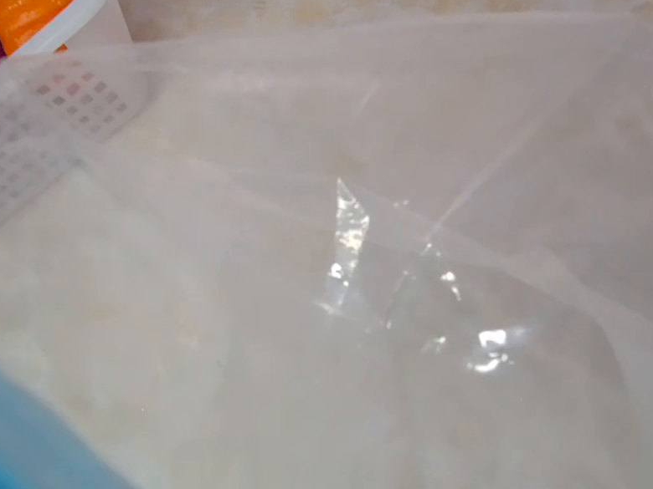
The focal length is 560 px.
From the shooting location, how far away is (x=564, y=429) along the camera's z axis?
0.247 meters

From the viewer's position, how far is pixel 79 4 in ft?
0.829

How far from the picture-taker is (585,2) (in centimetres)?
31.5

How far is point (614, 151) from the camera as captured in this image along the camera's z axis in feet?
0.931

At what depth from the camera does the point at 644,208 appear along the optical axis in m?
0.271

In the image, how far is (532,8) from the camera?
322 millimetres

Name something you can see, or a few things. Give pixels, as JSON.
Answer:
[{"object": "bag", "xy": [548, 315]}]
